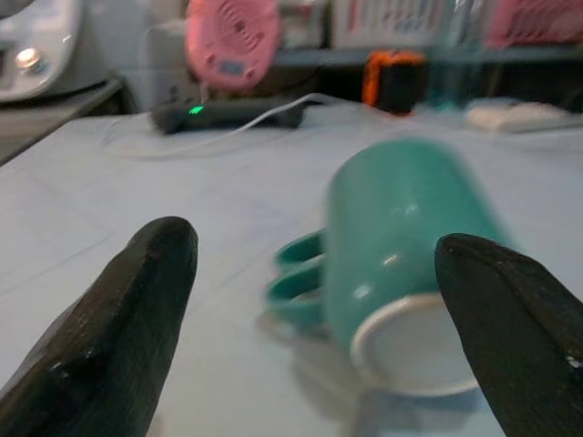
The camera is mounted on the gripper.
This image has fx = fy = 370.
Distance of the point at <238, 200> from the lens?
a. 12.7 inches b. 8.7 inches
a
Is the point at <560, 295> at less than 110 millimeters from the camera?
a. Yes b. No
a
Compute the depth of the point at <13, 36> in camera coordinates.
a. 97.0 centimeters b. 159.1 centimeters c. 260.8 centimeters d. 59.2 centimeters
d
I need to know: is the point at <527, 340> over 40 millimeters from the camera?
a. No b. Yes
b
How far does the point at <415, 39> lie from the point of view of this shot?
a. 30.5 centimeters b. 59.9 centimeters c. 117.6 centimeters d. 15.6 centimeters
b
